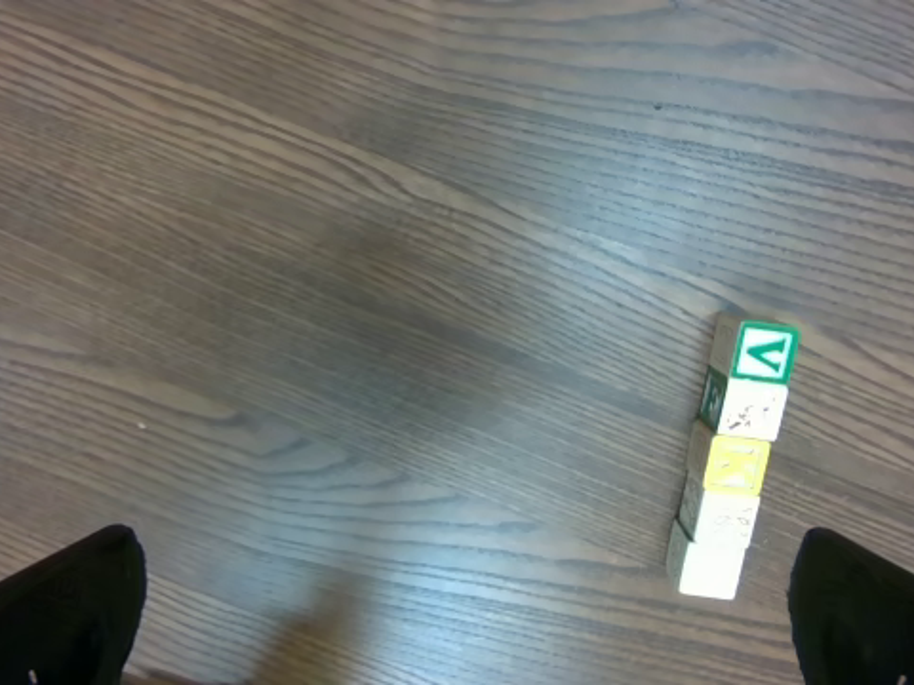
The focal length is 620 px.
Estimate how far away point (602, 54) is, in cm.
31.1
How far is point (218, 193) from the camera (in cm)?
33.2
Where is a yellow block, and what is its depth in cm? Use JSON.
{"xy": [728, 459], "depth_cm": 31.5}
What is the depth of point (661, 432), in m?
0.346
